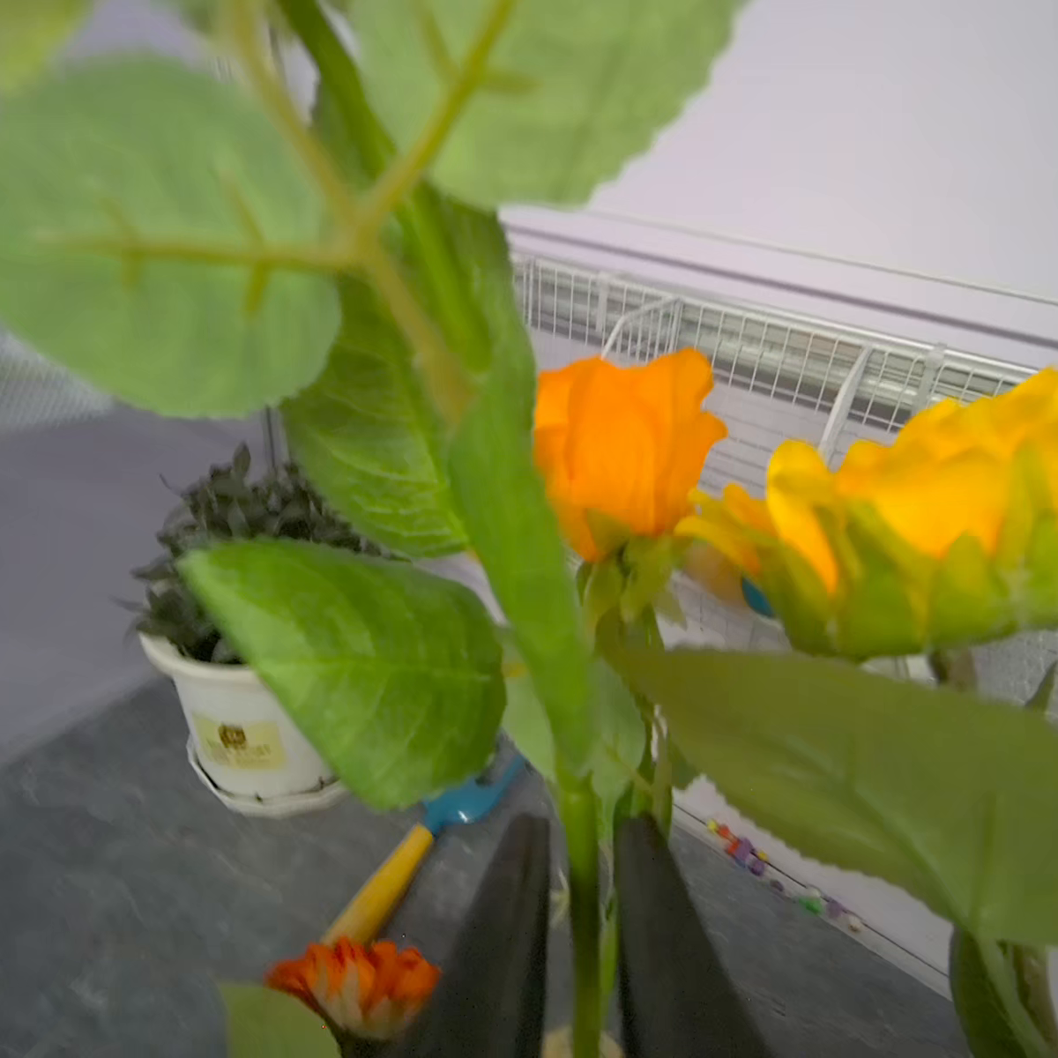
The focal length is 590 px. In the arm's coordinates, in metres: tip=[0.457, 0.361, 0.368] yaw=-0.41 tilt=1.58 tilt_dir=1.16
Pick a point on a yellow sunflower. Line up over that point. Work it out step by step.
Yellow sunflower: at (953, 493)
Where the gripper would land: (580, 852)
Offset right in the picture: about 0.054 m
Offset up in the picture: about 0.027 m
Picture right, in the arm's axes = (cos(yaw), sin(yaw)) = (cos(-0.41), sin(-0.41)) = (0.917, -0.399)
Picture up, in the arm's axes = (-sin(yaw), cos(yaw)) = (0.399, 0.917)
Move = offset right * picture right + offset up * picture up = 0.054 * (0.917, -0.399) + 0.027 * (0.399, 0.917) = (0.060, 0.003) m
New position = tip + move = (0.457, 0.361) + (0.060, 0.003) = (0.517, 0.364) m
Length of the move = sqrt(0.060^2 + 0.003^2) = 0.060 m
Lined up to begin with (within 0.02 m)? 0.060 >= 0.02, so no
